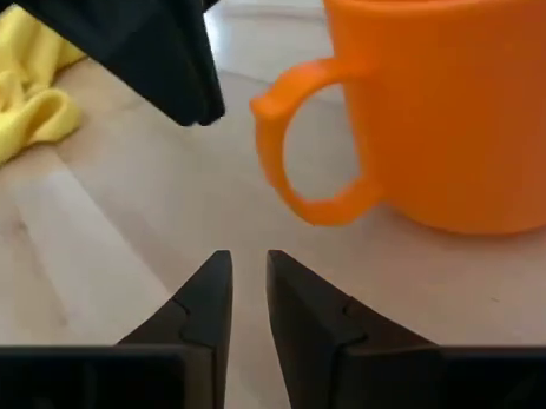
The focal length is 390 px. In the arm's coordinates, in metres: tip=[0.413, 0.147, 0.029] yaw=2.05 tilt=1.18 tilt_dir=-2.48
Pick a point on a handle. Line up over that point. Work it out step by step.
Handle: pixel (318, 73)
Going straight down, the gripper lands at: (297, 334)
Offset right in the picture ≈ 0.031 m
Offset up in the picture ≈ 0.034 m
Picture right, in the arm's axes = (cos(yaw), sin(yaw)) = (cos(2.05), sin(2.05)) = (-0.461, 0.887)
Picture up, in the arm's axes = (-sin(yaw), cos(yaw)) = (-0.887, -0.461)
Move = offset right × picture right + offset up × picture up = 0.031 × (-0.461, 0.887) + 0.034 × (-0.887, -0.461) = (-0.044, 0.012) m
Target = tip + move = (0.413, 0.147) + (-0.044, 0.012) = (0.369, 0.159) m
Length of the move = √((-0.044)² + 0.012²) = 0.046 m
Lined up before the move (within 0.02 m)? 0.046 ≥ 0.02, so no
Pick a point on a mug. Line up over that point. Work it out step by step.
Mug: pixel (462, 65)
Going straight down, the gripper lands at: (297, 334)
Offset right in the picture ≈ 0.062 m
Offset up in the picture ≈ 0.022 m
Picture right, in the arm's axes = (cos(yaw), sin(yaw)) = (cos(2.05), sin(2.05)) = (-0.461, 0.887)
Picture up, in the arm's axes = (-sin(yaw), cos(yaw)) = (-0.887, -0.461)
Move = offset right × picture right + offset up × picture up = 0.062 × (-0.461, 0.887) + 0.022 × (-0.887, -0.461) = (-0.048, 0.045) m
Target = tip + move = (0.413, 0.147) + (-0.048, 0.045) = (0.365, 0.192) m
Length of the move = √((-0.048)² + 0.045²) = 0.066 m
Lined up before the move (within 0.02 m)? 0.066 ≥ 0.02, so no
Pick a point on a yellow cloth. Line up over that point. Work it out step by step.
Yellow cloth: pixel (1, 112)
Going straight down, the gripper lands at: (297, 334)
Offset right in the picture ≈ -0.241 m
Offset up in the picture ≈ 0.250 m
Picture right, in the arm's axes = (cos(yaw), sin(yaw)) = (cos(2.05), sin(2.05)) = (-0.461, 0.887)
Picture up, in the arm's axes = (-sin(yaw), cos(yaw)) = (-0.887, -0.461)
Move = offset right × picture right + offset up × picture up = -0.241 × (-0.461, 0.887) + 0.250 × (-0.887, -0.461) = (-0.111, -0.329) m
Target = tip + move = (0.413, 0.147) + (-0.111, -0.329) = (0.302, -0.182) m
Length of the move = √((-0.111)² + (-0.329)²) = 0.347 m
Lined up before the move (within 0.02 m)? 0.347 ≥ 0.02, so no
